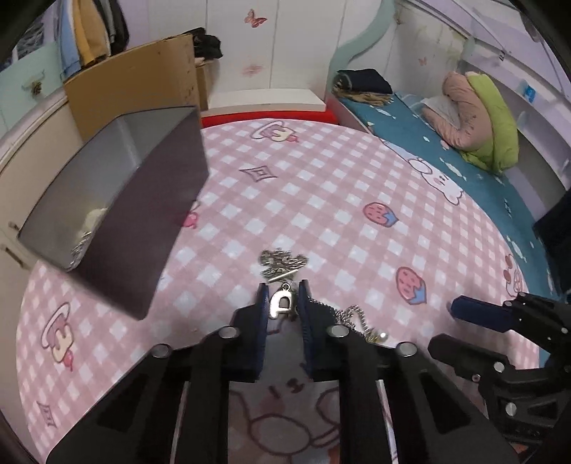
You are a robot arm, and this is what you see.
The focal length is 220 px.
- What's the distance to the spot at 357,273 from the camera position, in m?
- 0.142 m
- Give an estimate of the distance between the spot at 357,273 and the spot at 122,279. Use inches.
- 5.6 in
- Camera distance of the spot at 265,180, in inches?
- 7.3 in
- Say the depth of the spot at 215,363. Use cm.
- 6.1 cm
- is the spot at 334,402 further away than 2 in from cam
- Yep
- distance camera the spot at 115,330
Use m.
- 0.104 m
